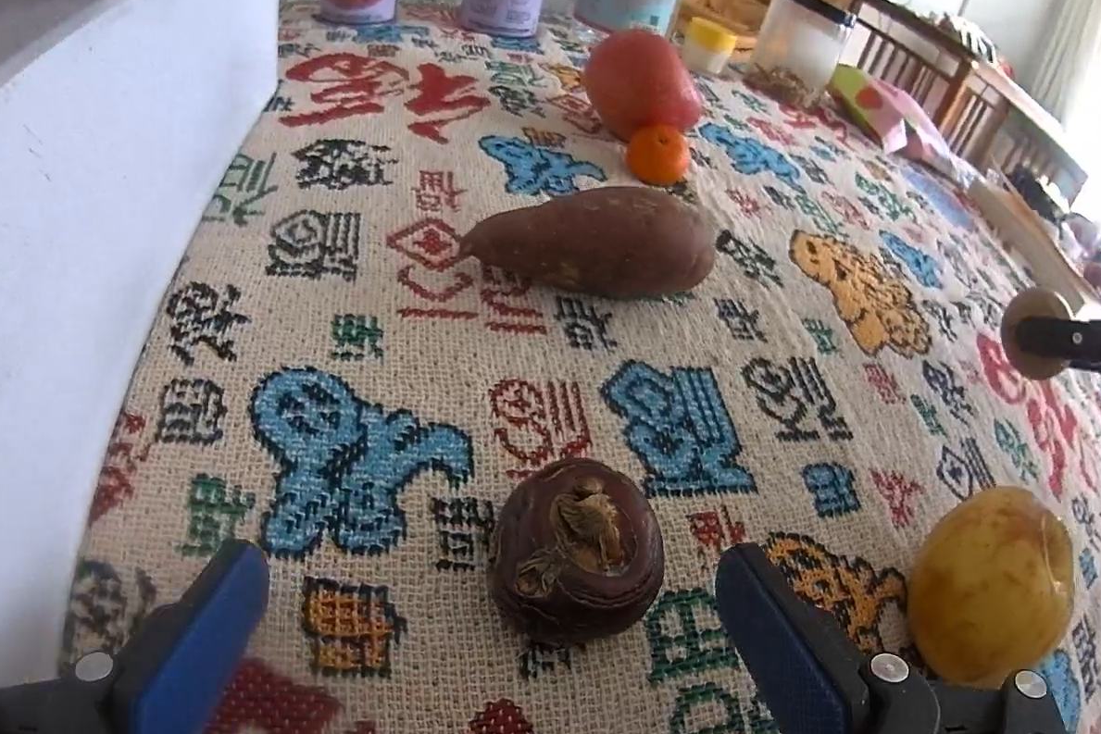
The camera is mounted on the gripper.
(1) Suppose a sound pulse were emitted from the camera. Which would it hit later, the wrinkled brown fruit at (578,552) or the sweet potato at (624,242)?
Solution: the sweet potato
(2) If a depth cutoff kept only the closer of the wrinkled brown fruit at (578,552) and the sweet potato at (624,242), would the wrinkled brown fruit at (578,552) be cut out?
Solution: no
